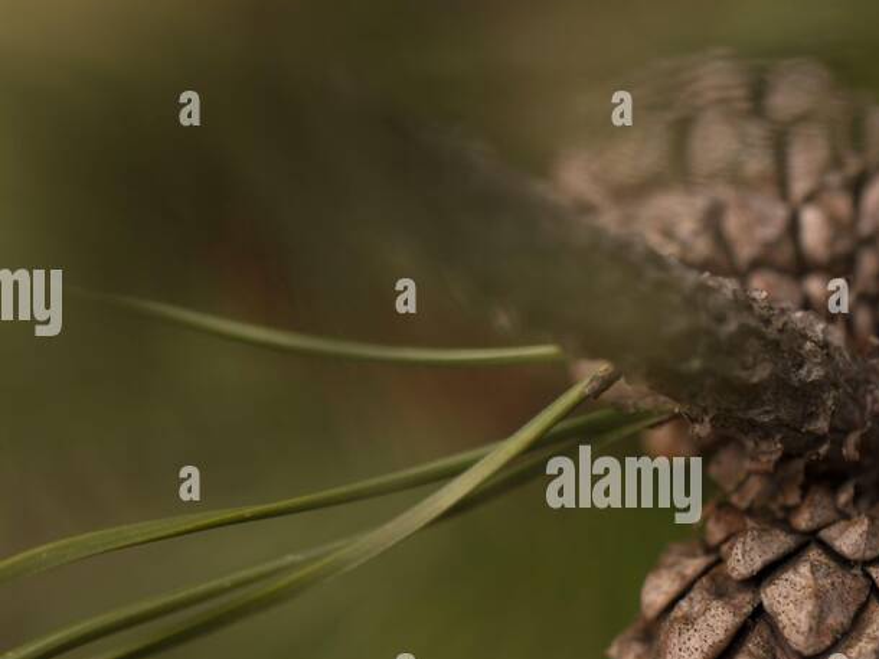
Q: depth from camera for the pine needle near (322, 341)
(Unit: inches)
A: 7.9 inches
